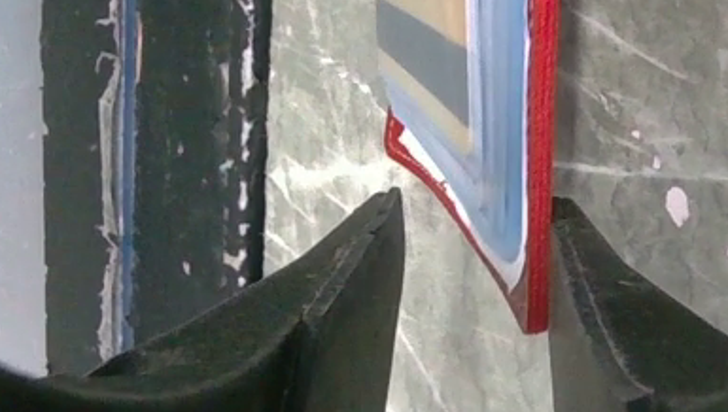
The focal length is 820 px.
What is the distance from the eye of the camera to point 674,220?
0.578ft

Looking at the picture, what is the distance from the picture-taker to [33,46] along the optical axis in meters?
0.341

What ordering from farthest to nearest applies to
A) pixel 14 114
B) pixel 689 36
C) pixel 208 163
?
pixel 14 114
pixel 208 163
pixel 689 36

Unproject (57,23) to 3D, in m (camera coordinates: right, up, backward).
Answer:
(-0.114, 0.070, -0.326)

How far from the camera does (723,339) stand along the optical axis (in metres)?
0.081

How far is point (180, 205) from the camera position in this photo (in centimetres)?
29.8

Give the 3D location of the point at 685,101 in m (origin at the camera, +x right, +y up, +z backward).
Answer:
(0.070, 0.022, -0.169)

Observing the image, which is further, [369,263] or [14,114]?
[14,114]

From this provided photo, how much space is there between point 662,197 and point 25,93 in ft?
0.880

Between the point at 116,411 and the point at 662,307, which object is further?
the point at 662,307

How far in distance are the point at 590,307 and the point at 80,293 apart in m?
0.282

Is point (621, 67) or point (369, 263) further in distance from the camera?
point (621, 67)

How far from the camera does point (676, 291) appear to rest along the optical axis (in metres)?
0.179

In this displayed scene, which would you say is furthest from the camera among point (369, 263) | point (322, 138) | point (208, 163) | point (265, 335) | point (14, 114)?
point (14, 114)

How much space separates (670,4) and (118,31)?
0.202 m

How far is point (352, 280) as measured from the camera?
0.106m

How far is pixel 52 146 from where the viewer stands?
0.341 metres

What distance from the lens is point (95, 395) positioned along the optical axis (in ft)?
0.146

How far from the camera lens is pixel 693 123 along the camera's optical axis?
0.169m

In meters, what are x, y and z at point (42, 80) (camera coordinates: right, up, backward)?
(-0.123, 0.050, -0.339)

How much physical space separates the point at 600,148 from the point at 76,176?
0.712 ft

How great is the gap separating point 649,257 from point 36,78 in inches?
10.15

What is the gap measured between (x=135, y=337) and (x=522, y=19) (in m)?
0.241
